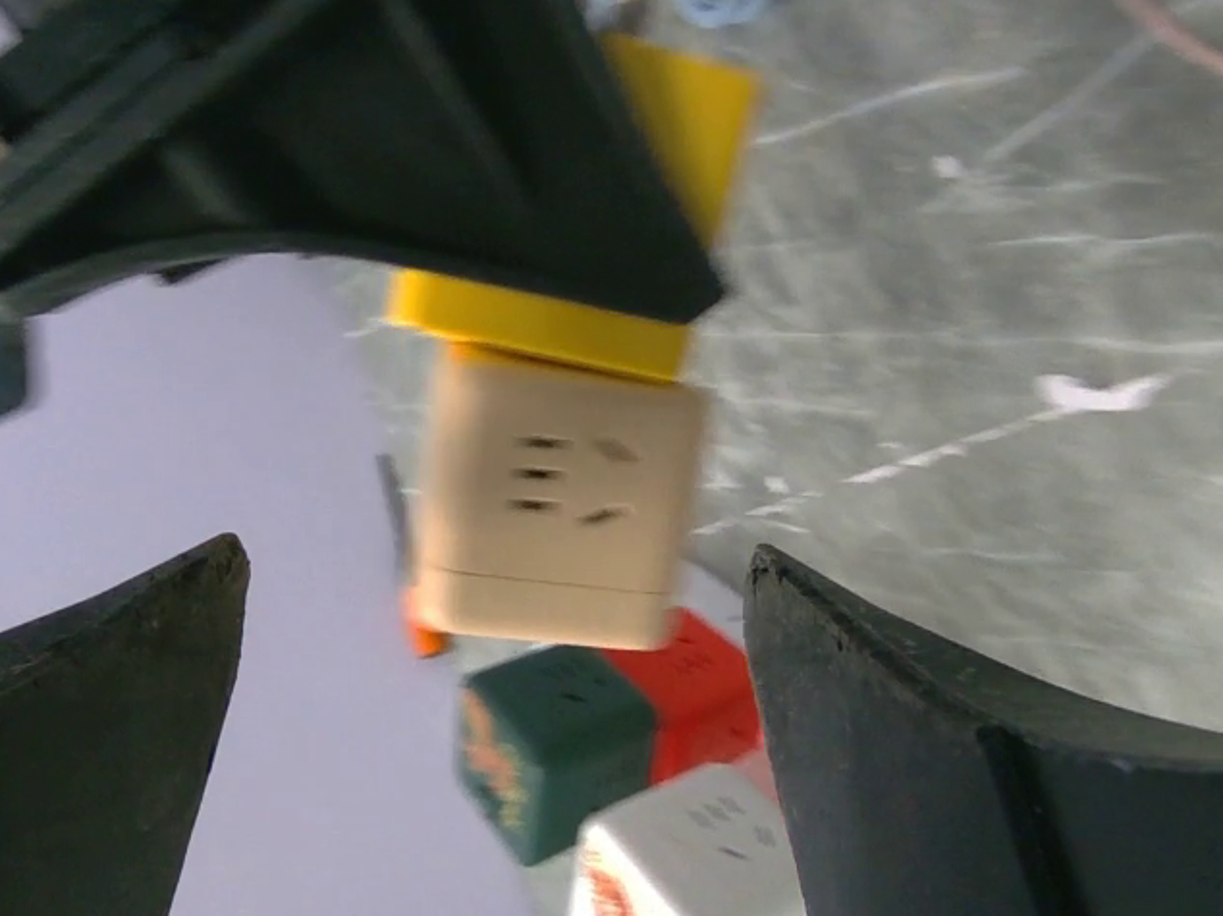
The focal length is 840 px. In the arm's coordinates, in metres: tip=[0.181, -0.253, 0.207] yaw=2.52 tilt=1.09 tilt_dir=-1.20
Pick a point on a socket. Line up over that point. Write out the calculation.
Socket: pixel (564, 444)
Spot straight below the gripper: (650, 513)
Error right in the picture ≈ -0.011 m
Error up in the picture ≈ 0.013 m
Picture right, in the arm's axes = (cos(yaw), sin(yaw)) = (cos(2.52), sin(2.52)) = (-0.813, 0.582)
Picture up, in the arm's axes = (-sin(yaw), cos(yaw)) = (-0.582, -0.813)
Move = error right × picture right + error up × picture up = -0.011 × (-0.813, 0.582) + 0.013 × (-0.582, -0.813) = (0.001, -0.017) m
Target = tip + move = (0.181, -0.253) + (0.001, -0.017) = (0.182, -0.270) m
Distance to move = √(0.001² + (-0.017)²) = 0.017 m
Already lined up (within 0.02 m)? 0.017 < 0.02, so yes
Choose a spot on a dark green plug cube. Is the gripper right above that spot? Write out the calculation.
Dark green plug cube: pixel (558, 722)
Spot straight below the gripper: (650, 513)
Error right in the picture ≈ -0.082 m
Error up in the picture ≈ -0.124 m
Picture right, in the arm's axes = (cos(yaw), sin(yaw)) = (cos(2.52), sin(2.52)) = (-0.813, 0.582)
Picture up, in the arm's axes = (-sin(yaw), cos(yaw)) = (-0.582, -0.813)
Move = error right × picture right + error up × picture up = -0.082 × (-0.813, 0.582) + (-0.124) × (-0.582, -0.813) = (0.139, 0.053) m
Target = tip + move = (0.181, -0.253) + (0.139, 0.053) = (0.320, -0.200) m
Distance to move = √(0.139² + 0.053²) = 0.149 m
Lined up (within 0.02 m)? 0.149 ≥ 0.02, so no
